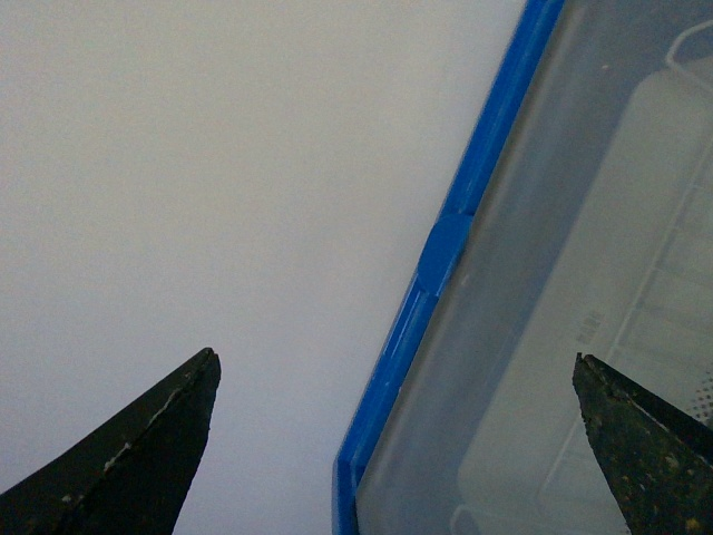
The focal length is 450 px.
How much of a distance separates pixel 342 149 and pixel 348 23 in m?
0.12

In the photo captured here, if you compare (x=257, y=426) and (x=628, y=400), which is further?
(x=257, y=426)

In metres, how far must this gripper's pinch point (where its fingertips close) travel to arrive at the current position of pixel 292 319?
0.36

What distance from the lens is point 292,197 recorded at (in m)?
0.44

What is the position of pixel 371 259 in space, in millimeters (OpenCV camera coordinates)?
(16, -15, 455)

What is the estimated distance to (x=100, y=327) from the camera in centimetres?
43.1

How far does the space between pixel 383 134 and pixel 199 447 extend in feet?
1.29

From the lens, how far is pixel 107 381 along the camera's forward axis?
0.44 metres

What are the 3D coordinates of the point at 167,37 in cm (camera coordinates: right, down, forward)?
(-17.1, -21.5, 40.1)

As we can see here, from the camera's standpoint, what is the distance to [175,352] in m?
0.44

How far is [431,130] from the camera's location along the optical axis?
0.45 meters

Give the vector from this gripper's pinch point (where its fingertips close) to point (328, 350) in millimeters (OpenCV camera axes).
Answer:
(-38, 59, 361)

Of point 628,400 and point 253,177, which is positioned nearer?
point 628,400

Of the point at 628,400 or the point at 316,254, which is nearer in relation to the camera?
the point at 628,400

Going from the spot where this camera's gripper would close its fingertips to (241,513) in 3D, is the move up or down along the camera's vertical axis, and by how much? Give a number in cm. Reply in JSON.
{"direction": "down", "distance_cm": 23.5}

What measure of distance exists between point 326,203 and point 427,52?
0.18m

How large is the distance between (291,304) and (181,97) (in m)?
0.22

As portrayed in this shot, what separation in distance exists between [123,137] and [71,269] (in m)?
0.13

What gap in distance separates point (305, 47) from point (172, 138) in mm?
153

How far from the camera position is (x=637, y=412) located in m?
0.08

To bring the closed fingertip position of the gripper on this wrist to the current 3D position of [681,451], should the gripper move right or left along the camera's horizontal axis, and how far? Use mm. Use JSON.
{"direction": "right", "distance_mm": 43}

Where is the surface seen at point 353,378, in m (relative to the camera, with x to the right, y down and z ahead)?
(-0.002, 0.111, 0.470)

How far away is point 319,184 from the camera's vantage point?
1.437 feet

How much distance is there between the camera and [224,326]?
1.463 feet

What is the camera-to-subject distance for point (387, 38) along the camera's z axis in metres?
0.43
